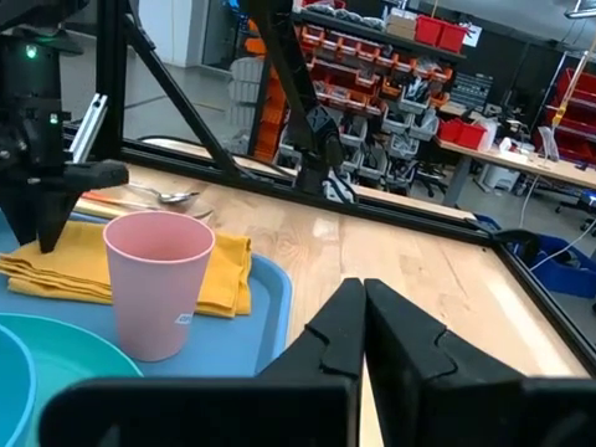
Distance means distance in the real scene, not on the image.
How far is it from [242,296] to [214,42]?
200.12 inches

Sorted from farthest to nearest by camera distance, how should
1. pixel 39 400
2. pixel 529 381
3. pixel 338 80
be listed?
pixel 338 80, pixel 39 400, pixel 529 381

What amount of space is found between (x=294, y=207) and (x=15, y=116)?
428 mm

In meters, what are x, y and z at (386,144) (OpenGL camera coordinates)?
(0.517, 0.456, -2.304)

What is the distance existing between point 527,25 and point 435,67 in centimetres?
259.0

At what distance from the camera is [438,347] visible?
6.4 cm

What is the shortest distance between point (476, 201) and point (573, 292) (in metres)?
1.136

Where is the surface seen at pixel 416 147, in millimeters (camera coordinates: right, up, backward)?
(680, 436, -2263)

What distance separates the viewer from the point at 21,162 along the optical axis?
0.361m

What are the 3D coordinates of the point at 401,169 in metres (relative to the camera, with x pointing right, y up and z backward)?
(0.623, 0.323, -2.377)

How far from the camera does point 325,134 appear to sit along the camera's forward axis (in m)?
0.673

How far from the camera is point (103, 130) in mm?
694

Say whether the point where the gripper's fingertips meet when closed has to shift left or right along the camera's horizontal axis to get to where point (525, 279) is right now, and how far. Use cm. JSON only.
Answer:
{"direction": "right", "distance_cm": 34.8}

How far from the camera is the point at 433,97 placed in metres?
2.139

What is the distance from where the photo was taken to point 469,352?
2.45 inches

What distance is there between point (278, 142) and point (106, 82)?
1.939 metres

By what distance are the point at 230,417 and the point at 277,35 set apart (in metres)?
0.577

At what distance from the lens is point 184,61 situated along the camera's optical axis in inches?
190.39

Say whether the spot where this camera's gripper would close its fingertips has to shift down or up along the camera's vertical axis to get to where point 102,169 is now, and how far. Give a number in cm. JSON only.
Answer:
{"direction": "up", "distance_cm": 7.2}

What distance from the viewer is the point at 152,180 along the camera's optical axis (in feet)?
2.211

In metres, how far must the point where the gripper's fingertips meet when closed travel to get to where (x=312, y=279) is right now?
0.406

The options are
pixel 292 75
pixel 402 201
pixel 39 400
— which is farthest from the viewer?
pixel 402 201

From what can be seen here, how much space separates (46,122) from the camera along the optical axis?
1.192ft

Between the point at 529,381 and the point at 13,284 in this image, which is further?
the point at 13,284

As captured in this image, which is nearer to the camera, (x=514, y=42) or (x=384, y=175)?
(x=384, y=175)

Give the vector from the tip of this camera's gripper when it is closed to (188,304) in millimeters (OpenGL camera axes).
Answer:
(-105, -46, -221)

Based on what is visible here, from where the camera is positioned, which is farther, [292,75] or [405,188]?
[405,188]
